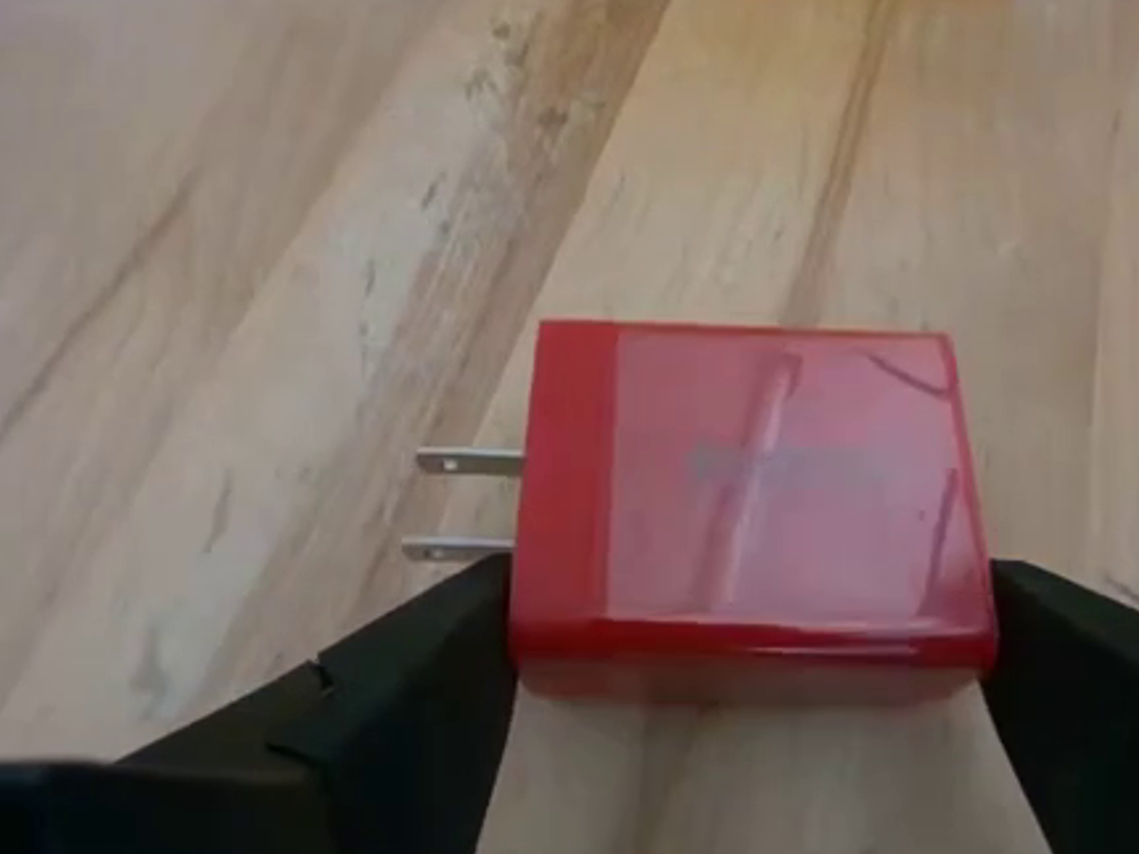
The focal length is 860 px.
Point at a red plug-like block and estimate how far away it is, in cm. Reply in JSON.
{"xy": [751, 567], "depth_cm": 9.6}
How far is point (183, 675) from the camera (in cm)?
11.6
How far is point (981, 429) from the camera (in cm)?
13.4
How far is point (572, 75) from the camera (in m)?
0.170
